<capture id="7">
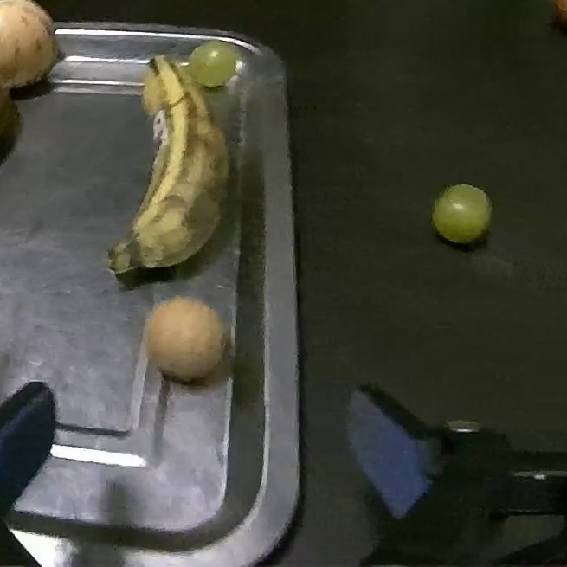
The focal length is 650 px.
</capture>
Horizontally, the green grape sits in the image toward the right.
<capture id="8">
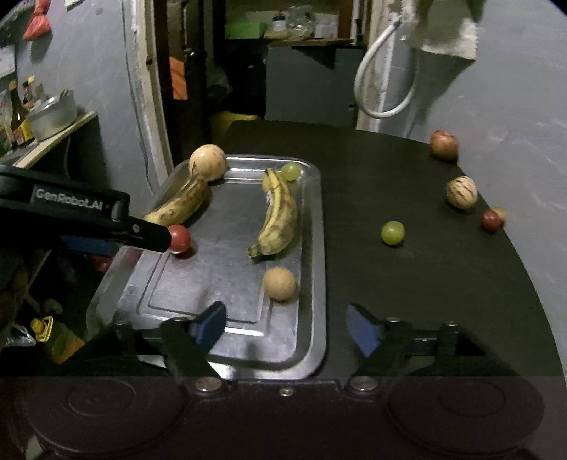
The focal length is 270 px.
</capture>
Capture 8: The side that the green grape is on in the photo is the right.
